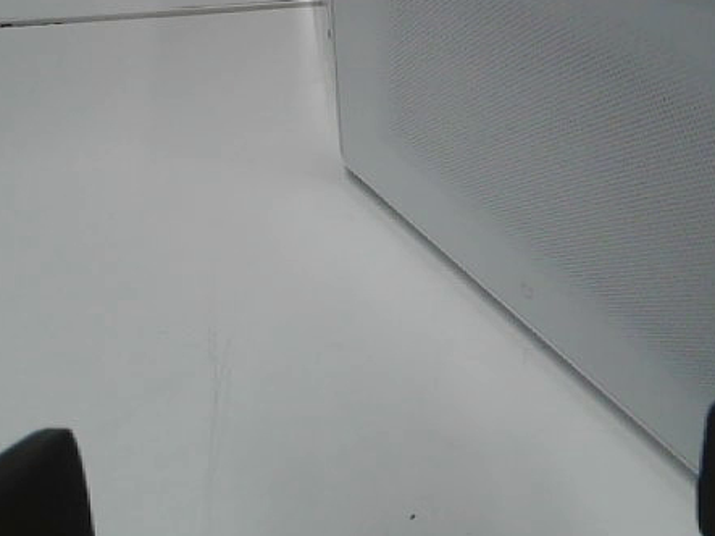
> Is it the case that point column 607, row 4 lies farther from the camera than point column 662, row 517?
No
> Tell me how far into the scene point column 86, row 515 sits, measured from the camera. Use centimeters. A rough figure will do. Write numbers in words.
Twelve centimetres
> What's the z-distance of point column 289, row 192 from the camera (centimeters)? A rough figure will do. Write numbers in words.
Fifty-four centimetres
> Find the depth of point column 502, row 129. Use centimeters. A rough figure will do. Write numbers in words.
Thirty-eight centimetres
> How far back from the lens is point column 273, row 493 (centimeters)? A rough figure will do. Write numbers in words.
Thirty-nine centimetres
